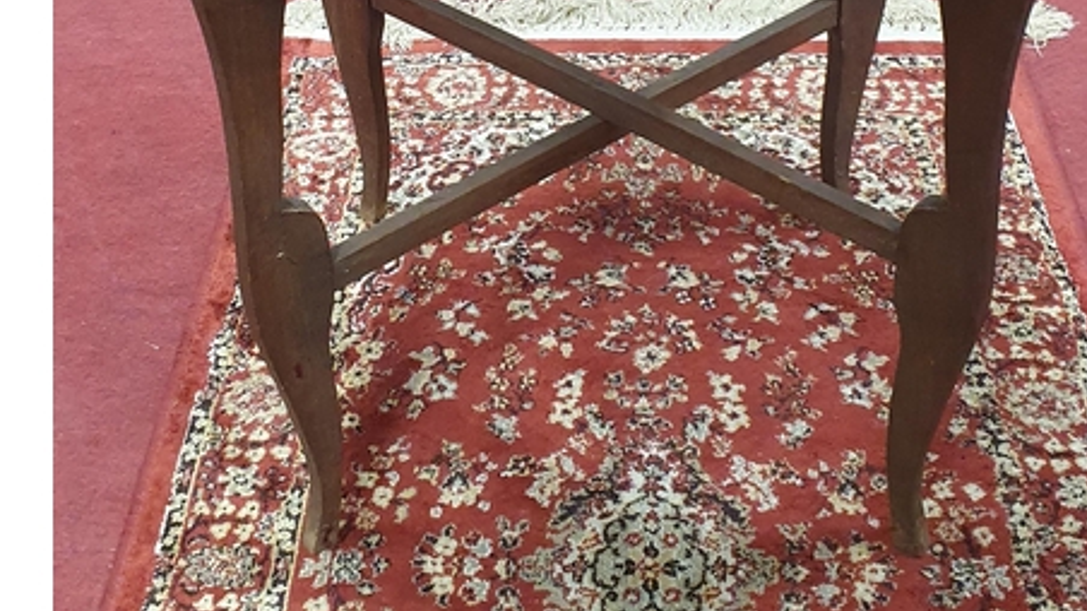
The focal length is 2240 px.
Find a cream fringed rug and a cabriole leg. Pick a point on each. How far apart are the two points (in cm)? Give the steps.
Cream fringed rug: at (662, 15), depth: about 220.0 cm
Cabriole leg: at (251, 121), depth: about 148.0 cm
Difference in the image plane: about 30.9 cm
Depth difference = 220.0 - 148.0 = 72.0 cm
Straight-line distance = sqrt(difference in the image plane^2 + depth difference^2) = sqrt(30.9^2 + 72.0^2) = 78.4 cm
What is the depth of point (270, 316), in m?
1.544
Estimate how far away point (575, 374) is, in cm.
178.0
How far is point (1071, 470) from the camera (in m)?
1.685
